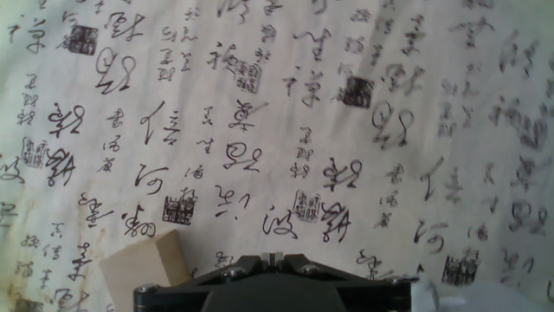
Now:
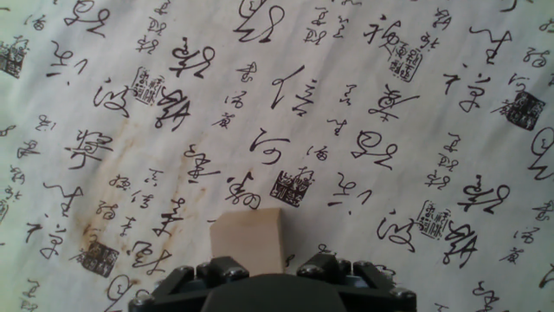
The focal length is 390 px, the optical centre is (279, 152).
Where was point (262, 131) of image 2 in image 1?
[142, 166]
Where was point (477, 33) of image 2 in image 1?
[300, 37]
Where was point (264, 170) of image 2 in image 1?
[151, 199]
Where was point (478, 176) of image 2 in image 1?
[331, 158]
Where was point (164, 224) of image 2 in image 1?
[76, 269]
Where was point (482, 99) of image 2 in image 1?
[320, 92]
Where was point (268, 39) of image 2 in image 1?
[127, 86]
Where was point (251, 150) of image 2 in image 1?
[136, 185]
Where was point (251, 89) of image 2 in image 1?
[123, 132]
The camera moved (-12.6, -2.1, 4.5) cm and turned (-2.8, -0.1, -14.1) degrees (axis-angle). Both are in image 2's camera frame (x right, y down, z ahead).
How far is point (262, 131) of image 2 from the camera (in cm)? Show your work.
Same point in image 1: (142, 166)
Lens distortion: small
With the camera's turn undone = (142, 166) rotated by (2.8, 0.1, 14.1) degrees = (146, 113)
Disparity in x = 146 − 262 = -116 px
Pixels from centre = 146 − 279 = -133 px
Depth = (focal length × move right − pixels from centre × move ahead) / disparity = (390 × (-12.6) − (-133) × 4.5) / (-116) = (-4914 − (-598.5)) / (-116) = -4315.5 / (-116) = 37.2 cm
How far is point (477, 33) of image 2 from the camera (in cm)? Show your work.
Same point in image 1: (300, 37)
Lens distortion: small
With the camera's turn undone = (300, 37) rotated by (2.8, 0.1, 14.1) degrees = (331, 25)
Disparity in x = 331 − 477 = -146 px
Pixels from centre = 331 − 279 = 52 px
Depth = (focal length × move right − pixels from centre × move ahead) / disparity = (390 × (-12.6) − 52 × 4.5) / (-146) = (-4914 − 234) / (-146) = -5148 / (-146) = 35.3 cm
